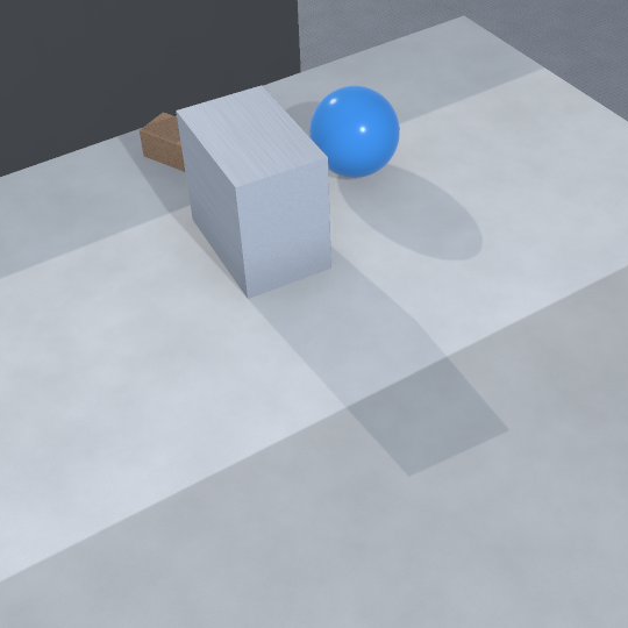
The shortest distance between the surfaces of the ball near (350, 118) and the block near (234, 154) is 3.5 cm.
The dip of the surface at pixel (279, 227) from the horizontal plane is 90 deg.
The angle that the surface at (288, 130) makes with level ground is 0 deg.
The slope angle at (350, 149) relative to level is 78 deg.
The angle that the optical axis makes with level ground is 44 deg.
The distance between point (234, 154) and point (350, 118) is 11.8 cm.
